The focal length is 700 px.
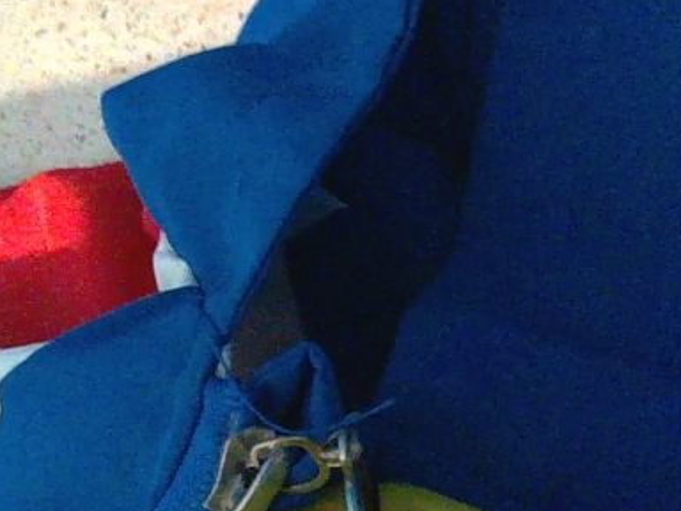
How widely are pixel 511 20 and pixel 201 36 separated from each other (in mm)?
134

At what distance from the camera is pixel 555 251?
147mm

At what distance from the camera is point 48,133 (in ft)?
0.969

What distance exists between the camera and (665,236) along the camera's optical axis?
138 mm

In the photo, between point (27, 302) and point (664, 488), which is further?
point (27, 302)

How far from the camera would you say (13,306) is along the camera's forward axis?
0.736 feet

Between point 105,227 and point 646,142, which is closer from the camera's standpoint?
point 646,142

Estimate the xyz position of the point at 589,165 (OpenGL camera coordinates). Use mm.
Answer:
(55, 20, -151)

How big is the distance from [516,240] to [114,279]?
12.3cm

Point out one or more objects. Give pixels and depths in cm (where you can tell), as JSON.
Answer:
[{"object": "slider", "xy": [243, 476], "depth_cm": 8.3}, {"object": "open collar", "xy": [261, 165]}]

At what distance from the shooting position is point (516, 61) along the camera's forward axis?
0.559 ft

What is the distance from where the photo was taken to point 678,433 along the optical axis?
0.390ft

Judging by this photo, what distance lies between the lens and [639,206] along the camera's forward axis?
143 mm

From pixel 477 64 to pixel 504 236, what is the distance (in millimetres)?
49

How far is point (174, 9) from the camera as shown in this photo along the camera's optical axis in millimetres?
280

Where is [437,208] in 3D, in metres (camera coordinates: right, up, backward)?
(0.022, 0.011, -0.160)

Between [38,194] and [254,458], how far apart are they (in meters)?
0.190
